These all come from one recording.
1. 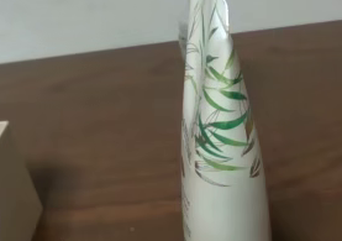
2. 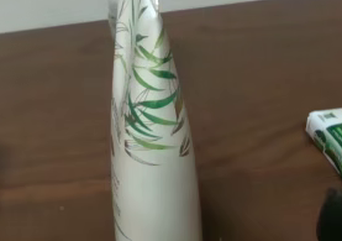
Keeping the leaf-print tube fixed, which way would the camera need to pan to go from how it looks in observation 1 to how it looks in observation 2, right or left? Right.
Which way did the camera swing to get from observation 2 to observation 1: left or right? Left.
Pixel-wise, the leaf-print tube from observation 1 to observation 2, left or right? Left.
